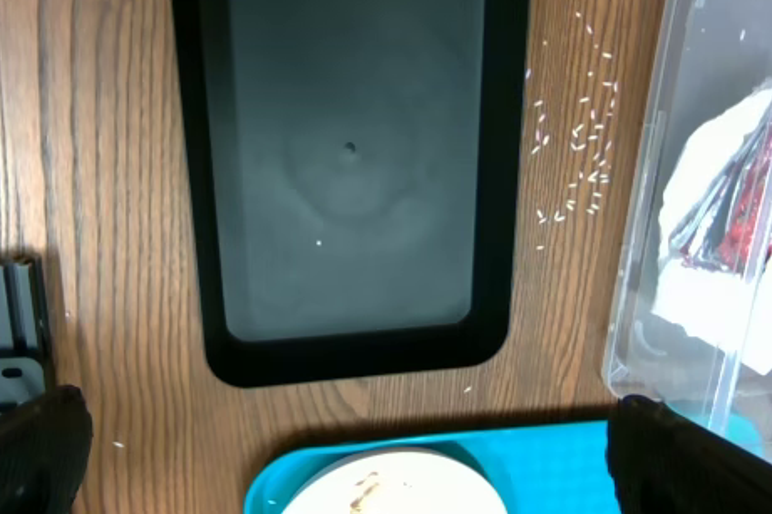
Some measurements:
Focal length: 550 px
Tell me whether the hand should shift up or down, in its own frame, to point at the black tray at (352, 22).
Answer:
up
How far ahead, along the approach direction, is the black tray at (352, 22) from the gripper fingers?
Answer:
26.4 centimetres
